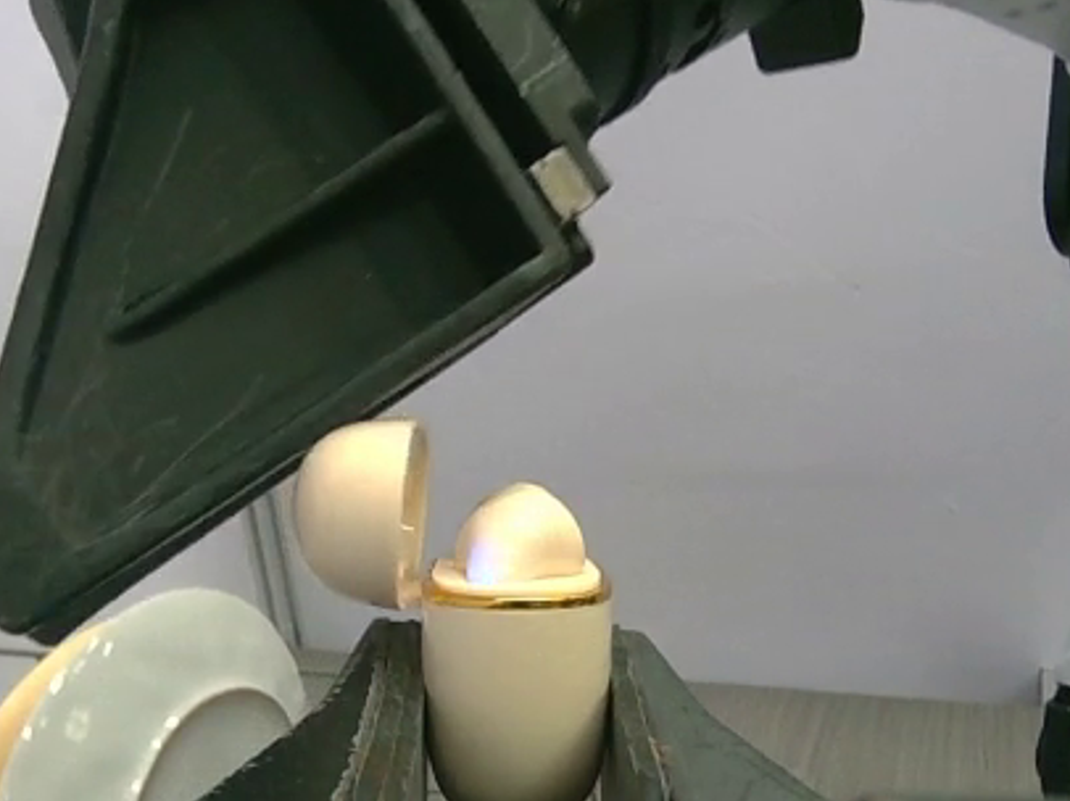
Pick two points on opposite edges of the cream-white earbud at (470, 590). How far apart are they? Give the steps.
Actual size ≈ 5.3 cm
Edge pixels: (371, 422), (589, 792)
Size in the image = sqrt((589 - 371)^2 + (792 - 422)^2) = 429 px
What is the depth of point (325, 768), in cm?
9.2
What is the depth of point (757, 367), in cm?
80.3
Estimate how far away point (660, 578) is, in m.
0.885
